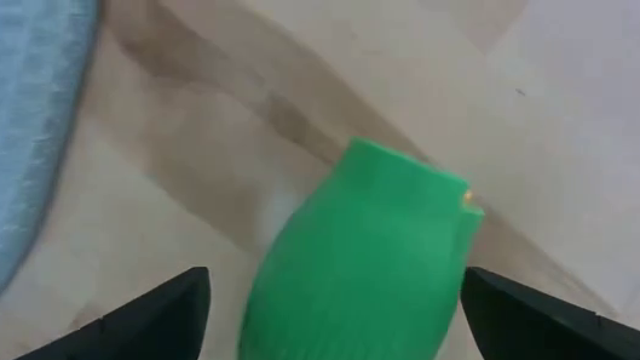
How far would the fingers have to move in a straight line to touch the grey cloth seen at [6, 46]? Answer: 0.117 m
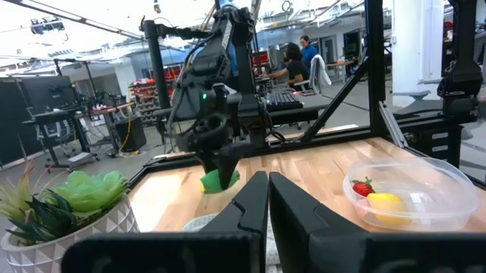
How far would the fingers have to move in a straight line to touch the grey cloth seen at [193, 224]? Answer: 0.334 m
